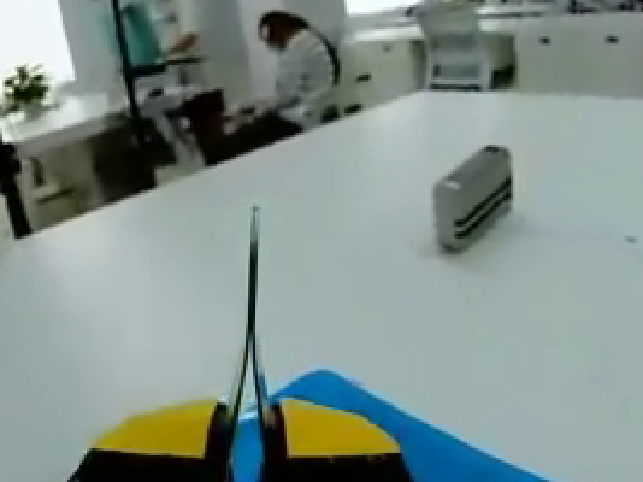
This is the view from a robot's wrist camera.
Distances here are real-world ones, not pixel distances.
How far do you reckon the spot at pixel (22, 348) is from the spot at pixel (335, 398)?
307 millimetres
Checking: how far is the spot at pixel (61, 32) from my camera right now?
3761 millimetres
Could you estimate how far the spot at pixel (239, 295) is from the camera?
454 millimetres
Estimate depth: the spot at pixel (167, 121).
2288 millimetres
